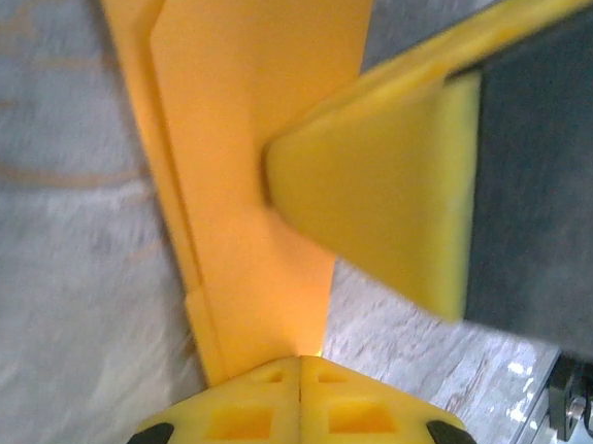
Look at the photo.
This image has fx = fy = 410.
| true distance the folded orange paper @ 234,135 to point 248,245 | 2.1 cm |
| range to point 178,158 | 6.5 cm |
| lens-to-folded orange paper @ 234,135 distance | 7.1 cm |
